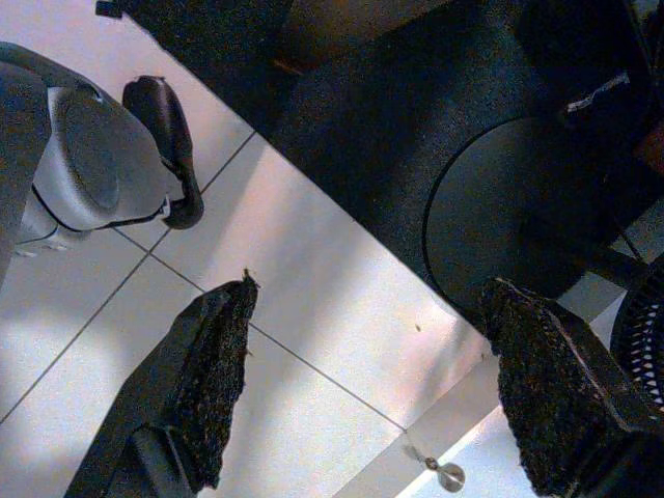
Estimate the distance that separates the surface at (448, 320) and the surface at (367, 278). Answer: Best guess: 18.0 centimeters.
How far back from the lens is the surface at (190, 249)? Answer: 63.9 centimeters from the camera.
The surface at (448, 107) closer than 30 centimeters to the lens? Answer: no
